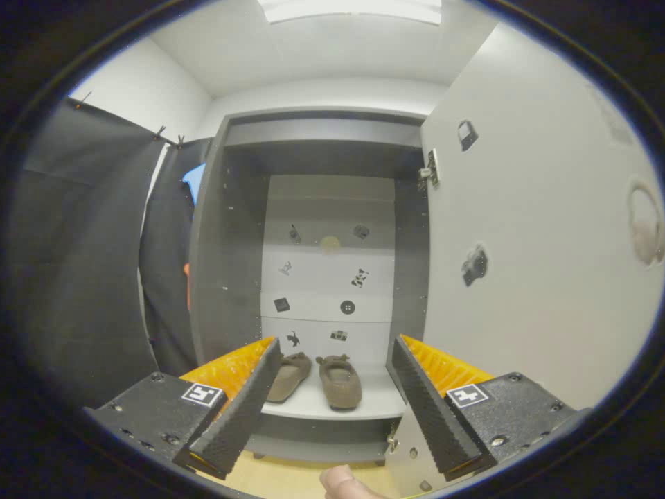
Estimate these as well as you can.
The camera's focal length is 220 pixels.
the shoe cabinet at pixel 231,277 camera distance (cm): 38.3
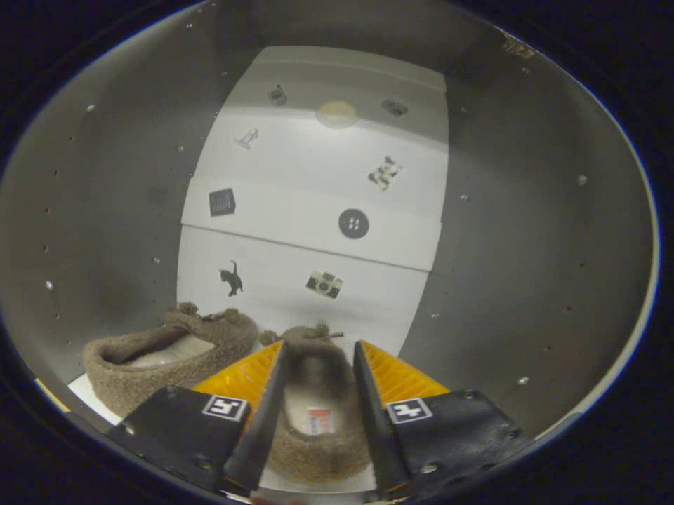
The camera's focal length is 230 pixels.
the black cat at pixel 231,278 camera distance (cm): 25.0
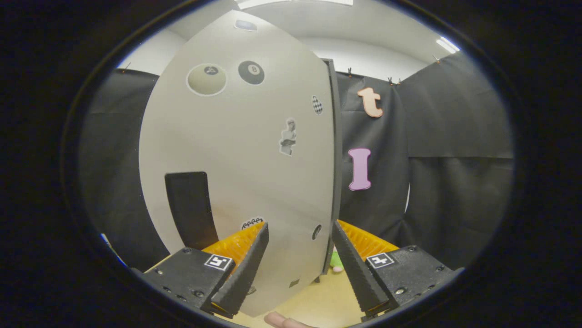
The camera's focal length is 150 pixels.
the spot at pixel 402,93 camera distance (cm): 71.4
